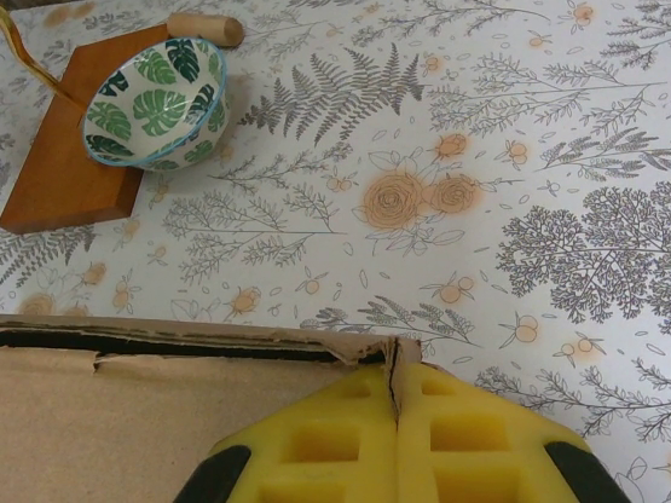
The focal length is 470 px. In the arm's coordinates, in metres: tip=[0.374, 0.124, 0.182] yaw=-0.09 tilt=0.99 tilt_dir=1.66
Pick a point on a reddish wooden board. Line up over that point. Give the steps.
Reddish wooden board: at (63, 189)
Spot straight below the gripper: (484, 446)
Offset right in the picture ≈ -0.322 m
Offset up in the picture ≈ 0.199 m
Picture right, in the arm's axes = (cos(yaw), sin(yaw)) = (cos(-0.09), sin(-0.09)) = (0.996, -0.090)
Picture up, in the arm's axes = (-sin(yaw), cos(yaw)) = (0.090, 0.996)
Move = offset right × picture right + offset up × picture up = -0.322 × (0.996, -0.090) + 0.199 × (0.090, 0.996) = (-0.303, 0.227) m
Target = tip + move = (0.374, 0.124) + (-0.303, 0.227) = (0.071, 0.351) m
Length of the move = √((-0.303)² + 0.227²) = 0.379 m
Lined up before the move (within 0.02 m)? 0.379 ≥ 0.02, so no
